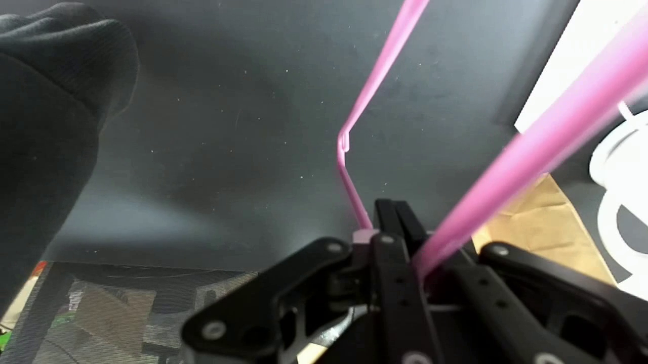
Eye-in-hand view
1. So is the table at (243, 131) further from the camera than 100 cm, would you say? Answer yes or no.
No.
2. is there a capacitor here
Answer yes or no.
No.
3. What is the Euclidean distance between the surface at (248, 217) and the surface at (195, 239)? (Unit: centimetres) No need to be exact. Digits only.
10
